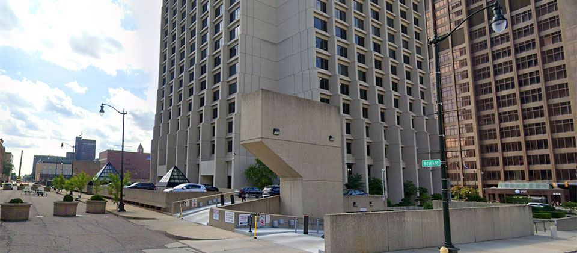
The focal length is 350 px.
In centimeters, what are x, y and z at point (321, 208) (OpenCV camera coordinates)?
(201, 504, 2153)

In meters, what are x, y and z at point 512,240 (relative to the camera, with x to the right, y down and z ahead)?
(12.13, 6.17, 19.00)

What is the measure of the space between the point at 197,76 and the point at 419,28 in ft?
154

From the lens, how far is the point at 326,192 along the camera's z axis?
22.0 metres

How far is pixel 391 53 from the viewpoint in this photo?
66438 mm

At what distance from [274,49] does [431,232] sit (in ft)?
158

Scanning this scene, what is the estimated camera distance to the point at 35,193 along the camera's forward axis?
180 ft

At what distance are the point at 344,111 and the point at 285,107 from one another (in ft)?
119

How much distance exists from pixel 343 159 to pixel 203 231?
1430 inches

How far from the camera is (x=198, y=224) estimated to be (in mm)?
21531

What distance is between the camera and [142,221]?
2345cm

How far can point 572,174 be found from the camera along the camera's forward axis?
237 ft

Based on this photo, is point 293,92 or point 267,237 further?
point 293,92

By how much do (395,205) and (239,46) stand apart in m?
33.5

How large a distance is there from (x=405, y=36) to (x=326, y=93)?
27258 mm

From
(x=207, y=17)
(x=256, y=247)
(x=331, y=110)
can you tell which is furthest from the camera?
(x=207, y=17)

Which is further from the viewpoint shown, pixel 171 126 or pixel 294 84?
pixel 171 126

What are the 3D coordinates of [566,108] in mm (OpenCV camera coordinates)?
(59341, -3785, 74875)

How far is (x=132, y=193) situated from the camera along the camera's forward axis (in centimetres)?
3647

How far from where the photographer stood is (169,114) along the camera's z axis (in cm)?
7644

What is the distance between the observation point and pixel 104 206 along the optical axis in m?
27.9

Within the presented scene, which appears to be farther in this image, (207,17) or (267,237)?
(207,17)

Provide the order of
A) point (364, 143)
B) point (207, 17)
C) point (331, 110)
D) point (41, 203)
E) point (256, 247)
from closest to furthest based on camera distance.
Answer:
point (256, 247) → point (331, 110) → point (41, 203) → point (364, 143) → point (207, 17)
